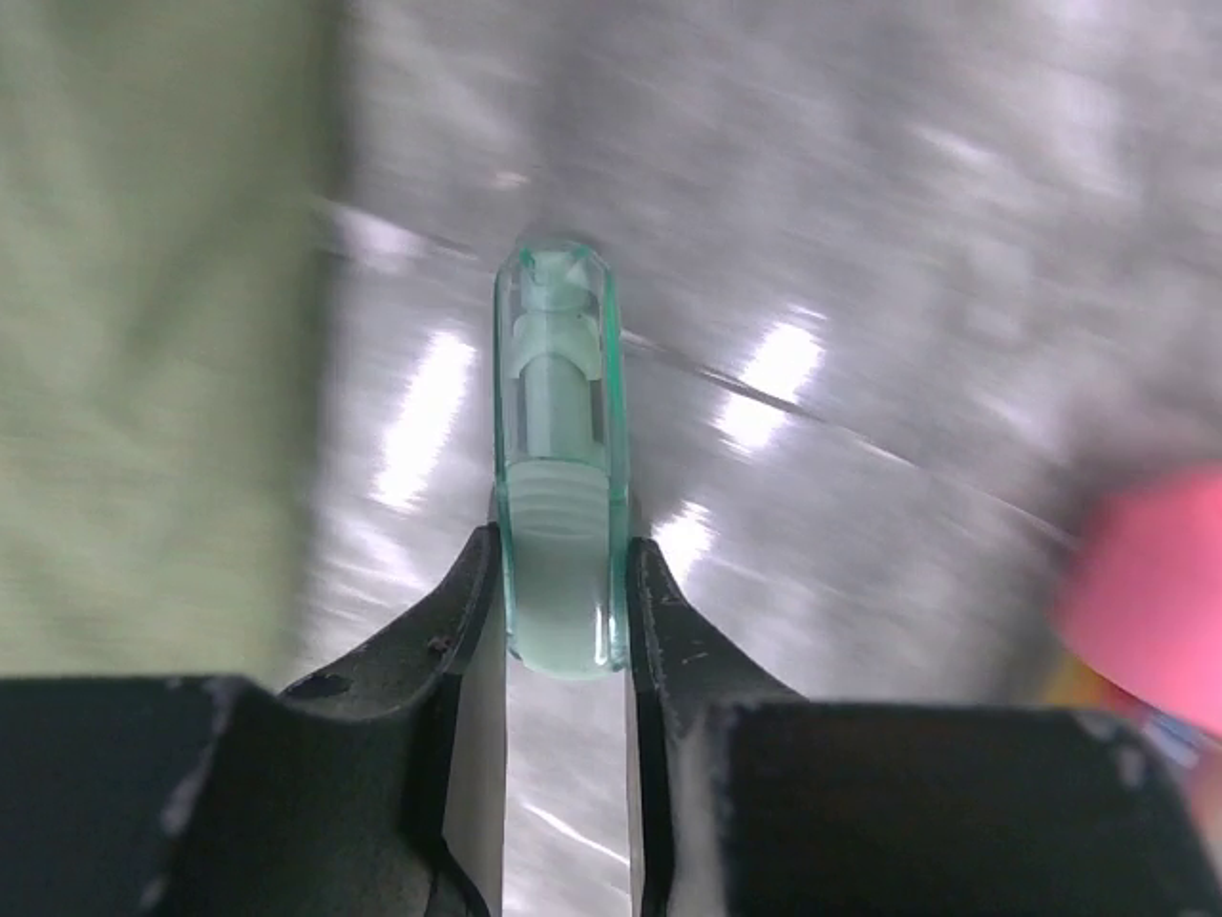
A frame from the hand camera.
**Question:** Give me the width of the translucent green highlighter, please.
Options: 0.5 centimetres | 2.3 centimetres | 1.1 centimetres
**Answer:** 2.3 centimetres

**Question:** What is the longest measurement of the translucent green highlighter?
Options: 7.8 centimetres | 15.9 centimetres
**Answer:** 7.8 centimetres

